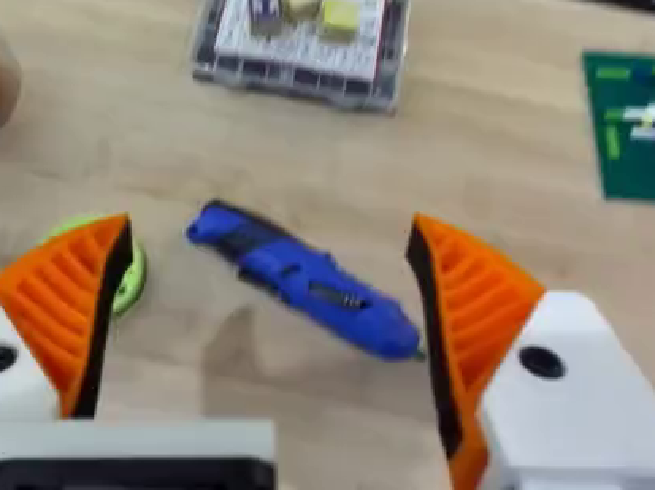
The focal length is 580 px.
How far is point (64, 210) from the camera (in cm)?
50.3
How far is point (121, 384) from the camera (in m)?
0.46
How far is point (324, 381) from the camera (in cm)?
47.0
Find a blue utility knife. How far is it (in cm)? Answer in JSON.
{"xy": [308, 283], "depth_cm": 45.0}
